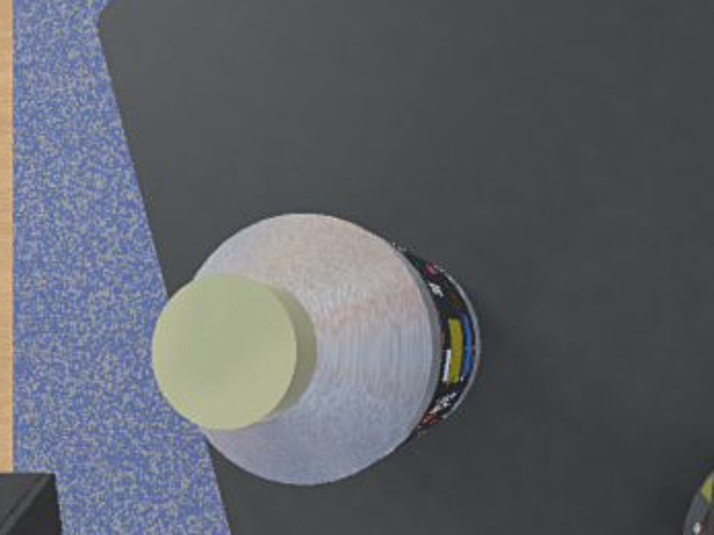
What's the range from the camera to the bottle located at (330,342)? The camera is 171 mm from the bottle located at (330,342).
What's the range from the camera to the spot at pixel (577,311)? The camera is 280 mm from the spot at pixel (577,311).
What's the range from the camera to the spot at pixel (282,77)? The camera is 316 mm from the spot at pixel (282,77).
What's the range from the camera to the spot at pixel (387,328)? The camera is 182 mm from the spot at pixel (387,328).
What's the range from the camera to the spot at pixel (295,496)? The camera is 301 mm from the spot at pixel (295,496).
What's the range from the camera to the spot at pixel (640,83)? The camera is 281 mm from the spot at pixel (640,83).
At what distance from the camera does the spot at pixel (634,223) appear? Looks like 278 mm.
